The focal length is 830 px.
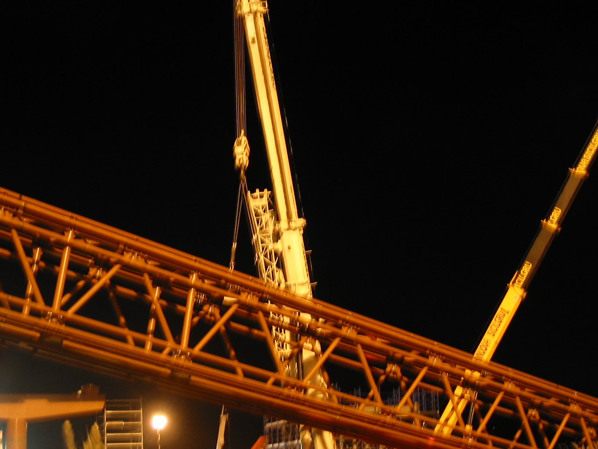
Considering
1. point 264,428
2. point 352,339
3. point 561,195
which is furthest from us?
point 264,428

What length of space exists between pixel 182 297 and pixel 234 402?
8.61 ft

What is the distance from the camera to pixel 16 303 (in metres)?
16.4

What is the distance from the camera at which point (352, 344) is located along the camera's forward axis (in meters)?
20.1

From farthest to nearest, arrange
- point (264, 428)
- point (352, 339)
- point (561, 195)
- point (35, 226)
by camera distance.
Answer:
point (264, 428), point (561, 195), point (352, 339), point (35, 226)

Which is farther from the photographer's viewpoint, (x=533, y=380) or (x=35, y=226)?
(x=533, y=380)

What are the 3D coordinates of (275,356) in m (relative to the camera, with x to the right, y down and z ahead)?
(-0.54, 3.04, 18.96)

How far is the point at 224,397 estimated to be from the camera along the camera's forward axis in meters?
18.0

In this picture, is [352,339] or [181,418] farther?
[181,418]

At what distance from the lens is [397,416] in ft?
66.9

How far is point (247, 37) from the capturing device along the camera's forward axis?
2660cm

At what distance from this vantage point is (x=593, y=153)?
3874cm

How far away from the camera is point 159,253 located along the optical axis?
57.8 feet

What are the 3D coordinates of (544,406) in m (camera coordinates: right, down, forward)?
(6.86, 5.07, 23.06)

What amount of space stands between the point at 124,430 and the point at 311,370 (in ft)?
98.1

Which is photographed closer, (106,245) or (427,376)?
(106,245)

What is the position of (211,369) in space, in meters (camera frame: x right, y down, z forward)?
(-1.88, 3.13, 17.70)

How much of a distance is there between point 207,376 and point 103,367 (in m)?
2.21

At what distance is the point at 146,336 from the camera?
56.3 feet

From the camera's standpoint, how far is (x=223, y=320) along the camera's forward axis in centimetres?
1816

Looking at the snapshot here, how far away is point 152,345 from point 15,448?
14.3 meters

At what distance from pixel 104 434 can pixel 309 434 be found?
22353 mm

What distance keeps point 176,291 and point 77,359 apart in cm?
269
